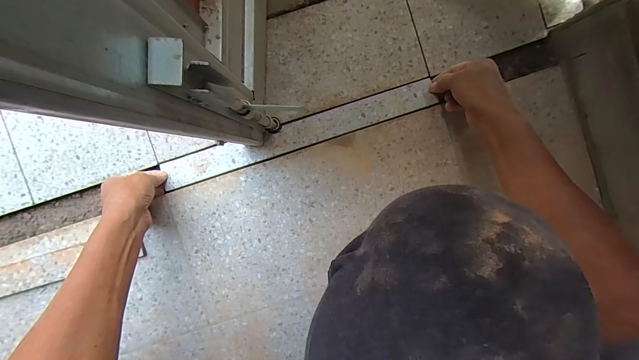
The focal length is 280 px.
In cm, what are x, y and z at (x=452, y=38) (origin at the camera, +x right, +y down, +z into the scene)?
(23.2, -24.6, 48.4)

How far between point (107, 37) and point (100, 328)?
0.945ft

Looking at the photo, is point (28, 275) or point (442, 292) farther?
point (28, 275)

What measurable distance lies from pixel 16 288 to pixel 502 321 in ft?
2.359

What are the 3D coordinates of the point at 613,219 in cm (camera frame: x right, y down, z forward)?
(48.9, 6.5, 46.1)

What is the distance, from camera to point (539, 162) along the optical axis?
1.068 ft

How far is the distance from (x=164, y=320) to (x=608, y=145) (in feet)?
2.600

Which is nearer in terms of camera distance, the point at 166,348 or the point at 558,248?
the point at 558,248

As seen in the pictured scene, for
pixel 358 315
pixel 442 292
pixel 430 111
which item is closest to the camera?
pixel 442 292

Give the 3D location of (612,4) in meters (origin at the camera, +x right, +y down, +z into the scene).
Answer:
(0.399, -0.239, 0.379)

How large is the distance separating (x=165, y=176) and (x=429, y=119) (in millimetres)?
467

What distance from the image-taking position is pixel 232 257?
1.600 feet

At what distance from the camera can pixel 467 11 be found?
18.89 inches

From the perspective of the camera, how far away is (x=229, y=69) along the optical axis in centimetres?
31.6

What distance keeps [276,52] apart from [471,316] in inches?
19.17

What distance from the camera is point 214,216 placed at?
0.485 m

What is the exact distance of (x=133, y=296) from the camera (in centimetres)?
48.7

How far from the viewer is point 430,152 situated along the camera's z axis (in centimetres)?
47.9

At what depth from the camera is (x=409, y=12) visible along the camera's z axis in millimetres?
481

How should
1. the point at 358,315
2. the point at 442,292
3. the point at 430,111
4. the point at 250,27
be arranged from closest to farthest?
the point at 442,292
the point at 358,315
the point at 250,27
the point at 430,111

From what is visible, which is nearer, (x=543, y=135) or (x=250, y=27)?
(x=250, y=27)

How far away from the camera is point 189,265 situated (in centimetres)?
48.8

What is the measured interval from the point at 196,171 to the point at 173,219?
0.091 m
